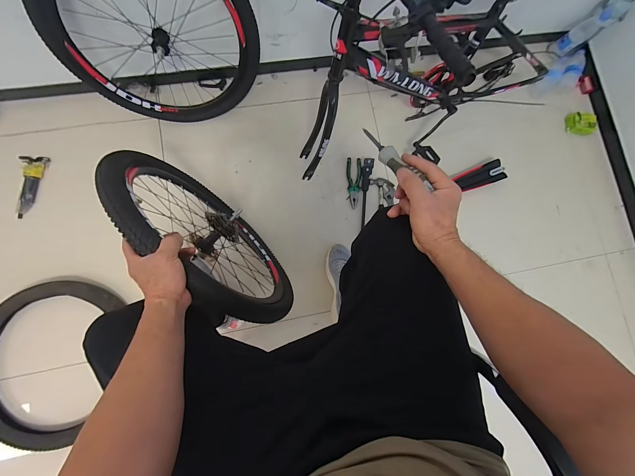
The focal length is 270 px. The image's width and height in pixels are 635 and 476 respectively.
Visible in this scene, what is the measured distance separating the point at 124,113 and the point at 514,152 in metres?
1.51

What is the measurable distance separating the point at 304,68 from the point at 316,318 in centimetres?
92.9

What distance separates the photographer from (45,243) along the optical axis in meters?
0.92

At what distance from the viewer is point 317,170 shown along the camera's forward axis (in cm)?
98.2

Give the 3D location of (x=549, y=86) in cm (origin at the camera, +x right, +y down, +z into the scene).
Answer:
(89.4, -58.6, 103.3)

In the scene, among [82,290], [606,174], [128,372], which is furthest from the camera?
[606,174]

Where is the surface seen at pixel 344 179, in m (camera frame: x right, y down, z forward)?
(0.097, -0.213, 0.977)

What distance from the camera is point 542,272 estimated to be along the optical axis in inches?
42.50

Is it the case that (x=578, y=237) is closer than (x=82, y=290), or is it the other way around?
(x=82, y=290)

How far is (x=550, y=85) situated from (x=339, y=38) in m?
0.98

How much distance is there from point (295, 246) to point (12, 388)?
1.00m

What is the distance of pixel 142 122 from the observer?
37.05 inches

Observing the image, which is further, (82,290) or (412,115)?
(412,115)

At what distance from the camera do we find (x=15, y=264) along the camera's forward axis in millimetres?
893

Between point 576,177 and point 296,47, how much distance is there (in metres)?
1.16

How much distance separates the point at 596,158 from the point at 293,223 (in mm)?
1174

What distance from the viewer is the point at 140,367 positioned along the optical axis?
0.31m

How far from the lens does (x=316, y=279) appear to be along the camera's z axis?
3.301 feet

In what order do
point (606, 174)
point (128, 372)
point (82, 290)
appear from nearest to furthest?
1. point (128, 372)
2. point (82, 290)
3. point (606, 174)

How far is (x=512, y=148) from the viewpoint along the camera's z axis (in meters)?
1.11

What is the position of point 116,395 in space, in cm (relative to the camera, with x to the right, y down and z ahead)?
(-21.6, 16.8, 28.6)

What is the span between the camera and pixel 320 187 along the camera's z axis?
97.2 cm

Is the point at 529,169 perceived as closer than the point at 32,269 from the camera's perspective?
No
